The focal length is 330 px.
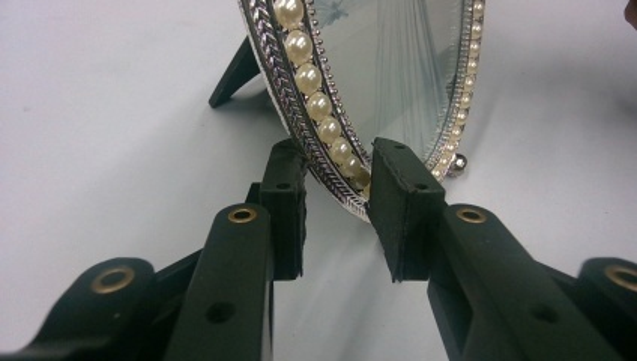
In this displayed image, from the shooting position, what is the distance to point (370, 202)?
0.346 feet

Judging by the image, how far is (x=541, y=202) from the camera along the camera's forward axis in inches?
6.59

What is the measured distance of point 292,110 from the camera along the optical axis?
9.5 cm

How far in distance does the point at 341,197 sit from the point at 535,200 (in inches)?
4.71

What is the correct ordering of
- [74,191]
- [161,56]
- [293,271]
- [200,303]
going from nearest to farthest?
[200,303] < [293,271] < [74,191] < [161,56]

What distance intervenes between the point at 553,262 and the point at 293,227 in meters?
0.133

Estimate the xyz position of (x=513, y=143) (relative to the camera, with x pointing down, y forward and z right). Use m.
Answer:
(-0.022, 0.192, 0.115)

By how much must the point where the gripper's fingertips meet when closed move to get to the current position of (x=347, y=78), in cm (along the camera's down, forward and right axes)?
(-3.0, 0.3, 0.5)

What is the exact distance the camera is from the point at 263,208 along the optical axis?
0.077 metres

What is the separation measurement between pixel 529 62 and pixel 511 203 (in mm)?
143

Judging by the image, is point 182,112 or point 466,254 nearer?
point 466,254

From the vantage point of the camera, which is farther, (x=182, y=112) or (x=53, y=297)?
(x=182, y=112)

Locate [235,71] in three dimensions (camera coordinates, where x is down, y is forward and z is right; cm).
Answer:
(-5.8, 17.3, -4.4)

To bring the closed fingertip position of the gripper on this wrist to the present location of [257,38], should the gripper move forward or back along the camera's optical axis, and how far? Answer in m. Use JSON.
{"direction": "back", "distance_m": 0.020}

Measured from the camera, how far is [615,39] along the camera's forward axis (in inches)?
10.77

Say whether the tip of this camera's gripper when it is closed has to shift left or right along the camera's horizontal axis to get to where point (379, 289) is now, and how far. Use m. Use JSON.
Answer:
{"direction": "right", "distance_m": 0.021}

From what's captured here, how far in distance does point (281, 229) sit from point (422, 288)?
0.275 feet

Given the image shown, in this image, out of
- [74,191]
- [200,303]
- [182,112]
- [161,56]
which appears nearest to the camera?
[200,303]

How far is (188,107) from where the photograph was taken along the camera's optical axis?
0.627 ft

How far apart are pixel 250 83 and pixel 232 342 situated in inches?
7.32

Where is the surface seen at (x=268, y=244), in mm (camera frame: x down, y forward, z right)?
(13, 67, -10)

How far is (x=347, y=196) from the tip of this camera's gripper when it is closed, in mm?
11

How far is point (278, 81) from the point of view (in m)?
0.091

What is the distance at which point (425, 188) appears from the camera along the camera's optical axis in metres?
0.081

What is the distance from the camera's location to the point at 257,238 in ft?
0.222

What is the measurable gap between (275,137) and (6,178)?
130 millimetres

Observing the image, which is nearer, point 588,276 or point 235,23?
point 588,276
